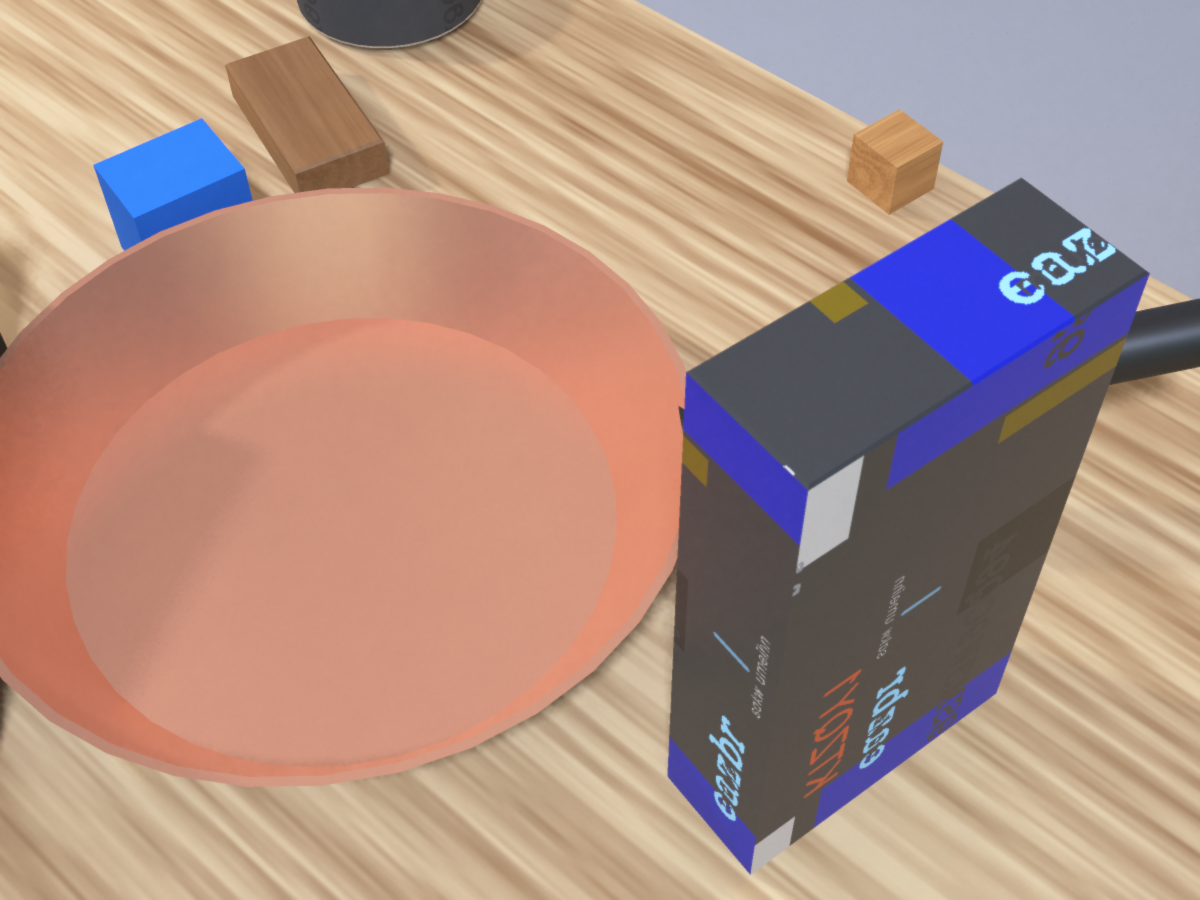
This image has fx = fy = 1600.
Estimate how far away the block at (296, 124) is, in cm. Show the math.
Actual size ≈ 4.2 cm
Edges: (265, 145), (349, 92)
Size in the image = √((349 - 265)² + (145 - 92)²) = 99 px
Distance from the camera = focal length × actual size / size in the image = 1600 × 4.2 / 99 = 67.9 cm
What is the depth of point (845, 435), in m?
0.328
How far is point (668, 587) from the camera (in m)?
0.531
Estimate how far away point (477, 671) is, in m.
0.507
